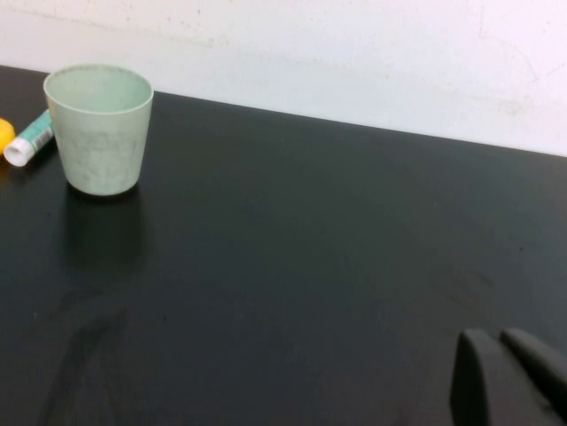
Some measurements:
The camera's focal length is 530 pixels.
Edge to edge, the green cup located at (99,104) spans 7.4 cm.
The longest visible dimension of the green cup located at (99,104) is 10.9 cm.
The green cup located at (99,104) appears at a camera distance of 46.6 cm.
